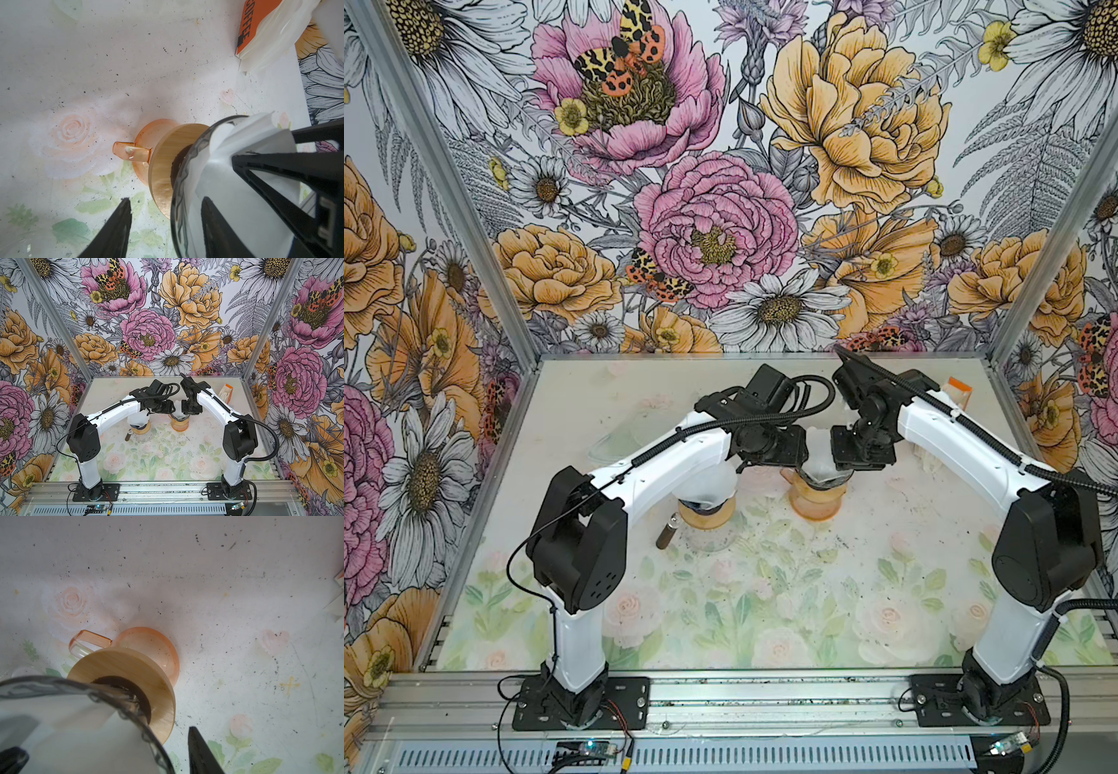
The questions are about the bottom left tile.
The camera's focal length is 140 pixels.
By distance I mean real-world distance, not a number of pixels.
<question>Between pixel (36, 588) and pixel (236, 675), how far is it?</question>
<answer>31 cm.</answer>
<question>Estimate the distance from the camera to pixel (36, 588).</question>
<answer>21 cm.</answer>
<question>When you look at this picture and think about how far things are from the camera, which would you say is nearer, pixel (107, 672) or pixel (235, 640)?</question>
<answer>Pixel (107, 672).</answer>
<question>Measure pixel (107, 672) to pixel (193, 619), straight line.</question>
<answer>13 cm.</answer>
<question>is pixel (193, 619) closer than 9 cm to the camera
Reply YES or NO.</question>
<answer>NO.</answer>
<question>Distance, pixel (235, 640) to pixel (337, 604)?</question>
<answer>12 cm.</answer>
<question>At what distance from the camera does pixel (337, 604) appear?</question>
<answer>19 cm.</answer>
